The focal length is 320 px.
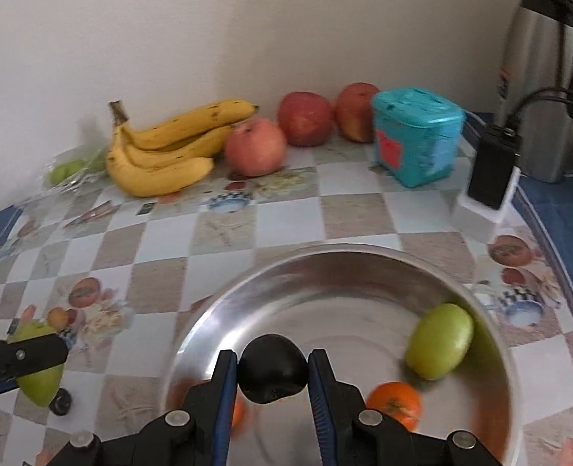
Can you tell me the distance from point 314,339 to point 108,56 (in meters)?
0.491

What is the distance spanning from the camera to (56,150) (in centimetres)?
47.5

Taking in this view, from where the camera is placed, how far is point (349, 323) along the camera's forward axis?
8.80 inches

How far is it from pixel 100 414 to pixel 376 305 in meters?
0.243

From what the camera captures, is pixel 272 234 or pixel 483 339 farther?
pixel 272 234

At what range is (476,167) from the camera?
232 millimetres

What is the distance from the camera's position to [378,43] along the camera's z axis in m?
0.383

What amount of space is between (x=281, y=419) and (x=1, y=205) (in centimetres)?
80.9

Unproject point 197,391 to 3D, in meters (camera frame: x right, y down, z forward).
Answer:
(-0.027, 0.048, 0.085)

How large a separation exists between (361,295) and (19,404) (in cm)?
36.0

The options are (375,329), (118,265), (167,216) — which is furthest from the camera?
(167,216)

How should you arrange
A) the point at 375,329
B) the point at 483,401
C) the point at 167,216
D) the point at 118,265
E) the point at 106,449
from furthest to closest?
the point at 167,216 → the point at 118,265 → the point at 375,329 → the point at 483,401 → the point at 106,449

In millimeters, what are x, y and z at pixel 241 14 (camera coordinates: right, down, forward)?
(-55, -307, 360)

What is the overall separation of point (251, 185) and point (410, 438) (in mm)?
324

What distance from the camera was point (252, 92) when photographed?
0.438 m

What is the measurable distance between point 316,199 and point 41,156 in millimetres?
552

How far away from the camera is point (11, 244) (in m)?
0.411

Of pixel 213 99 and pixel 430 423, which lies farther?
pixel 213 99

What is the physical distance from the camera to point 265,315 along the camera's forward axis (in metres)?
0.233

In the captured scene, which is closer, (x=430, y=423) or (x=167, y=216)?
(x=430, y=423)

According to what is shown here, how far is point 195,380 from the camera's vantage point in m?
0.194

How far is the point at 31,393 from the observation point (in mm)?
123

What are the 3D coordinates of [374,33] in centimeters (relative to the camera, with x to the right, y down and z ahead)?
(12.7, -28.8, 37.4)
